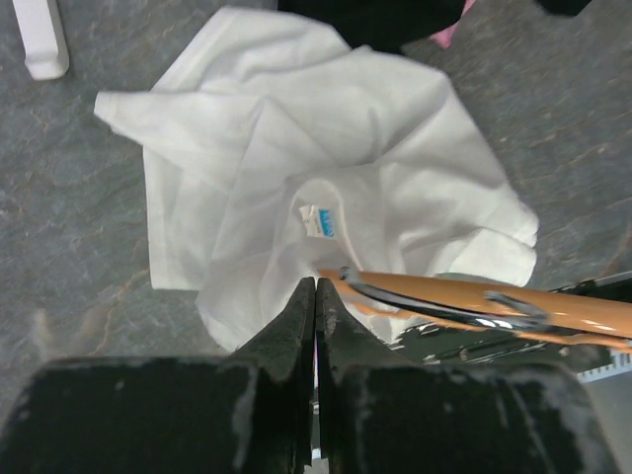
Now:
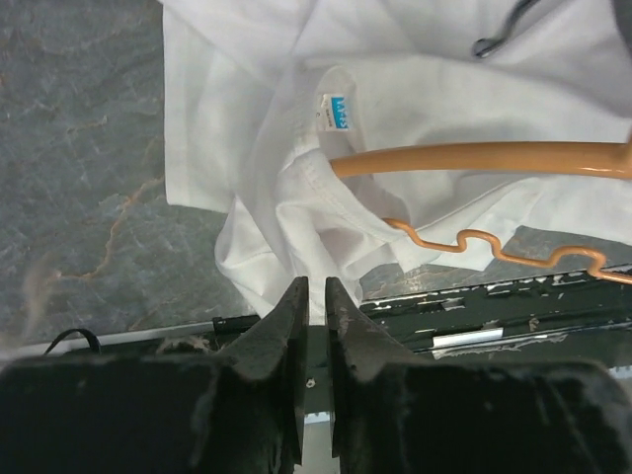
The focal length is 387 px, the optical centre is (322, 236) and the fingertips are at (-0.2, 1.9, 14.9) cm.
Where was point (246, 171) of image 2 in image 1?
[211, 258]
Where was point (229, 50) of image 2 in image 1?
[193, 171]
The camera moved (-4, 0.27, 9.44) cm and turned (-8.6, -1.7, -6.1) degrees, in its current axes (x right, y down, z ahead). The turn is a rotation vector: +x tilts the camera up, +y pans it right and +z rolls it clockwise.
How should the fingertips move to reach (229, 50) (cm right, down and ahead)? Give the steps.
Match in image 1: (193, 171)
Lens distortion: small
Corrected for the turn = (193, 171) rotated by (8.6, 1.7, 6.1) degrees = (212, 97)
Shift in y = 97 - 50 = 47 px
Pixels from centre = 97 - 236 = -139 px
Depth = (focal length × move down - pixels from centre × move ahead) / shift = (387 × 0.27 - (-139) × 9.44) / 47 = (104.49 - (-1312.16)) / 47 = 1416.65 / 47 = 30.1 cm
Right of the camera = (x - centre x) × depth / focal length = (229 - 322) × 30.1 / 387 = -7.2 cm
Down from the camera = (y - centre y) × depth / focal length = (50 - 236) × 30.1 / 387 = -14.5 cm
Offset = (right, down, depth) - fingertips = (-7.2, -14.5, 30.1) - (-0.2, 1.9, 14.9) = (-7.0, -16.4, 15.2) cm
Between the fingers? no
